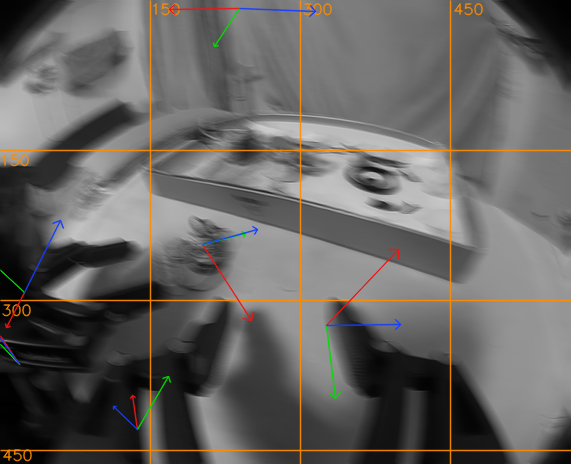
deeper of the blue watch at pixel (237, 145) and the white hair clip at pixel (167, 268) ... the blue watch
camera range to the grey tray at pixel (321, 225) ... 15.7 centimeters
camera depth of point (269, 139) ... 21.7 centimeters
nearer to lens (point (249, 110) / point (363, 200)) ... point (363, 200)
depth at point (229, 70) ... 103.4 centimeters
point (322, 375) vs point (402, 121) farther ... point (402, 121)
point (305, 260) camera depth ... 16.1 centimeters
